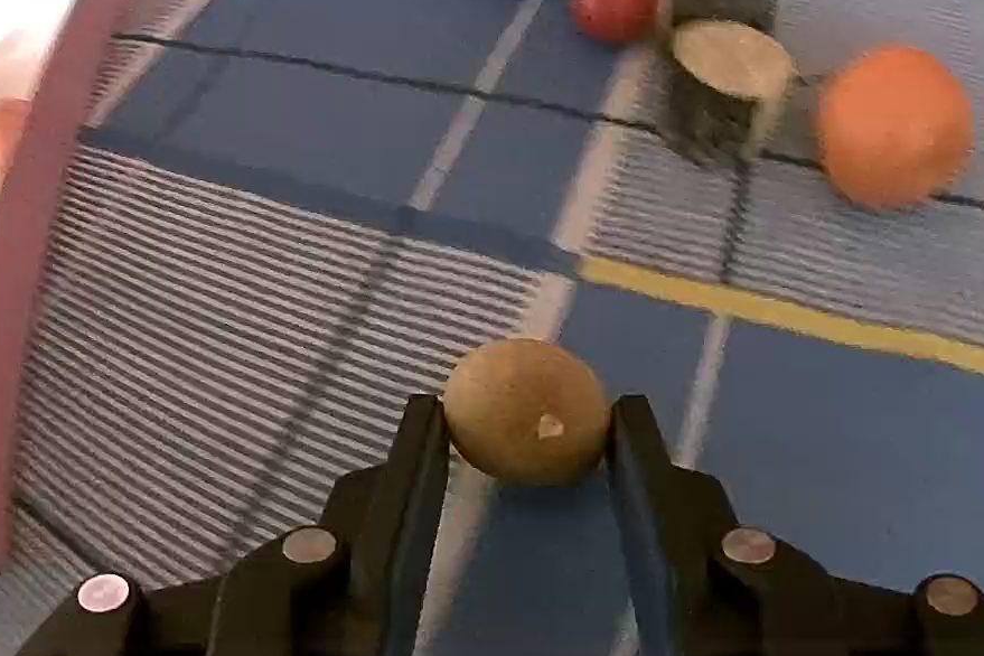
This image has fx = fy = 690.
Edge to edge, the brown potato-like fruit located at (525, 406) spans 1 inch.
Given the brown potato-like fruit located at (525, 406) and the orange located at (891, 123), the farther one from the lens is the orange.
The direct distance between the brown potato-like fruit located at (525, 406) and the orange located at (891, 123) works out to 4 inches.
